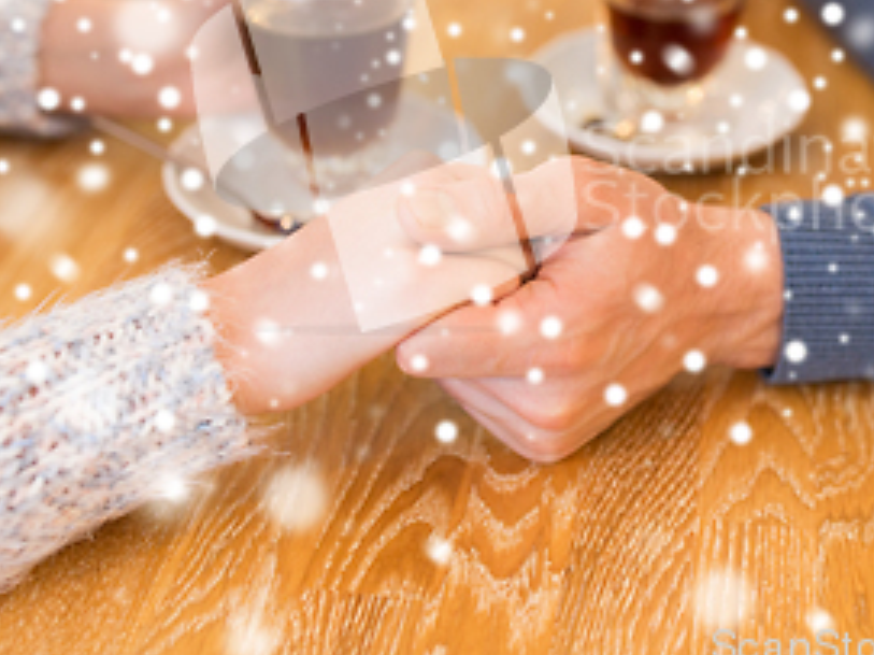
<question>Which of these is closer to the viewer: the glass cup of tea at (333, 50) or the point at (801, 492)?</question>
<answer>the point at (801, 492)</answer>
<question>The ribbed sweater cuff at (830, 298) is less than 200 cm from camera, true?</question>
<answer>yes</answer>
<question>Which of the point at (688, 79) and the point at (843, 240) is at the greater distance from the camera?</question>
<answer>the point at (688, 79)</answer>
<question>How much distance separates the camera from the white saucer at (240, 221) in cm?</question>
<answer>approx. 69.1 cm</answer>
<question>what is distance of the point at (298, 127) to the camera
[cm]</question>
<answer>approx. 70.6 cm</answer>
